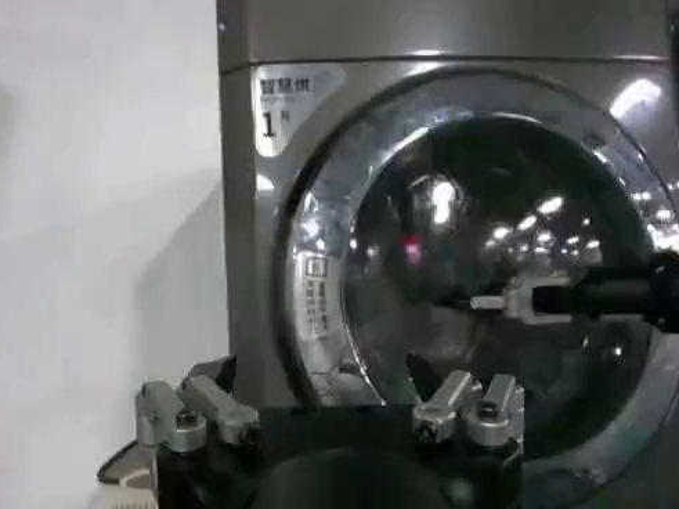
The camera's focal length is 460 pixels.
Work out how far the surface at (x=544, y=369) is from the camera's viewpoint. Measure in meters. I'd say 0.620 m.
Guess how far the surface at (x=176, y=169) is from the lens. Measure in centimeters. That's 138.3 cm.
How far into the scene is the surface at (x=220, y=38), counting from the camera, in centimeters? I'd say 63.6 cm.
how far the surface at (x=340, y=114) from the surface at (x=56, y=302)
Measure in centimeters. roughly 113.7 cm
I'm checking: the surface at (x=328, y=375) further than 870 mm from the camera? no
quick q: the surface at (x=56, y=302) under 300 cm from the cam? yes
